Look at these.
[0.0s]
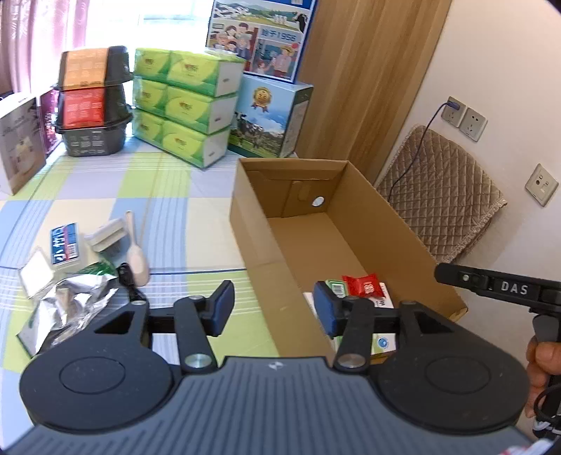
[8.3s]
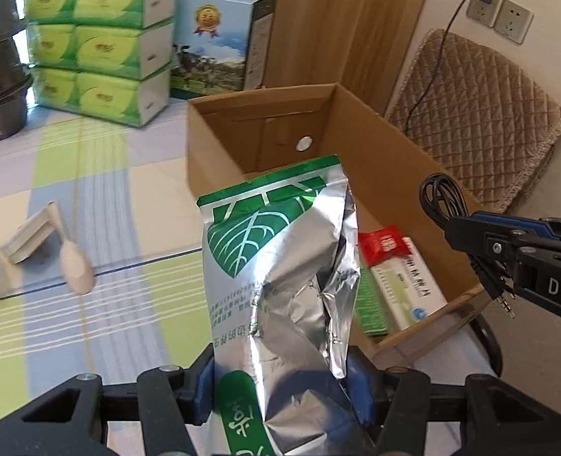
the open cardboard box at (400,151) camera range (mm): 429
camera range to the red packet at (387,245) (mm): 406
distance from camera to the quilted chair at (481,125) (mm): 727
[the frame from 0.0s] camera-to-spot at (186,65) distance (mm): 428
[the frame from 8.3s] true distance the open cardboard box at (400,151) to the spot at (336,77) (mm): 555
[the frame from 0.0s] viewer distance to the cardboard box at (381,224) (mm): 402
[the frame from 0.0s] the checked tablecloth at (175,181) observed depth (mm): 507
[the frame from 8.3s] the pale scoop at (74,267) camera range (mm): 359
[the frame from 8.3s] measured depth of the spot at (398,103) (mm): 917
